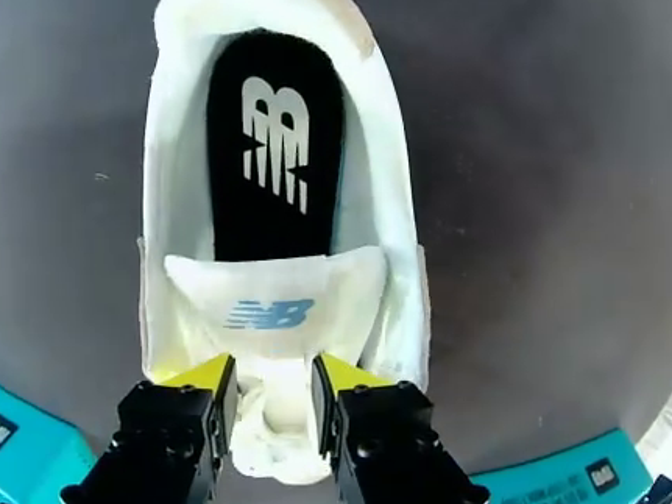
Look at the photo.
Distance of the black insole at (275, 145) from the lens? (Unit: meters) 0.133 meters
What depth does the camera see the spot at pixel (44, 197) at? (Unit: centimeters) 17.1 centimeters
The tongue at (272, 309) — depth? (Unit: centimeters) 9.8 centimeters
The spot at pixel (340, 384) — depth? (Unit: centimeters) 9.5 centimeters
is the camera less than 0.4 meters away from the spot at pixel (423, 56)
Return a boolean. true
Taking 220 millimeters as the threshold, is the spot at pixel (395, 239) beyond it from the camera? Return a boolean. false
